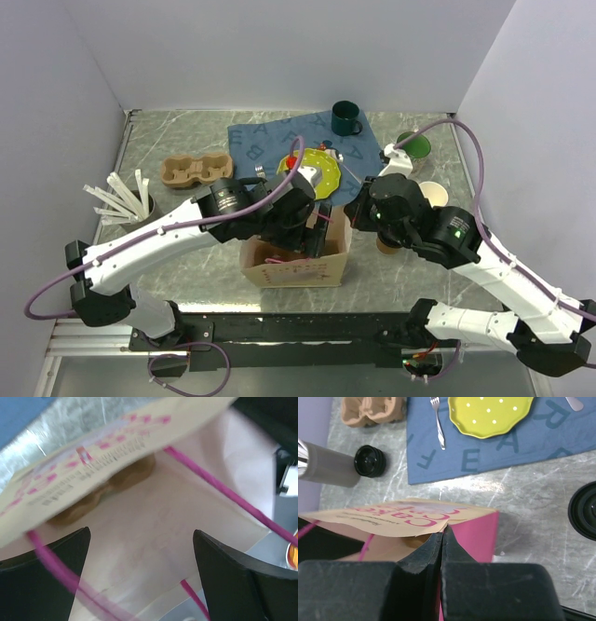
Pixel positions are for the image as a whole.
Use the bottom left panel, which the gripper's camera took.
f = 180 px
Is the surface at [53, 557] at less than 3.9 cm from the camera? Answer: no
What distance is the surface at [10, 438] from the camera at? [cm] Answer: Relative to the camera, the surface at [10, 438] sits at a depth of 30.3 cm.
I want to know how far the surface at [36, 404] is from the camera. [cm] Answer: The surface at [36, 404] has a depth from the camera of 30.2 cm.
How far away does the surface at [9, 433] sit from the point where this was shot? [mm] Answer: The surface at [9, 433] is at a depth of 301 mm.
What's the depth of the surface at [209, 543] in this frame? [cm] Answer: Along the camera's viewing axis, the surface at [209, 543] is 10.8 cm out.
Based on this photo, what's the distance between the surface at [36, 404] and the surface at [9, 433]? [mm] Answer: The straight-line distance between the surface at [36, 404] and the surface at [9, 433] is 67 mm.
